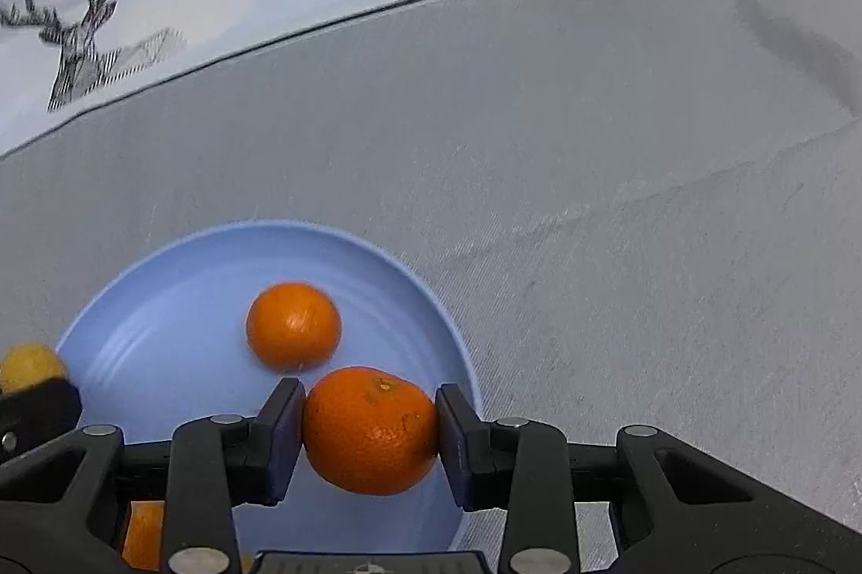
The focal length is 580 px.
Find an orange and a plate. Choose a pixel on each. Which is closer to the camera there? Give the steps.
Orange: pixel (369, 426), depth ~ 12.4 cm
Plate: pixel (159, 353), depth ~ 26.1 cm
Comparison: 12.4 < 26.1
Closer: orange
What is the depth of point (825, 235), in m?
0.230
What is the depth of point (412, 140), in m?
0.309
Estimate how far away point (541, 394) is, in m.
0.223
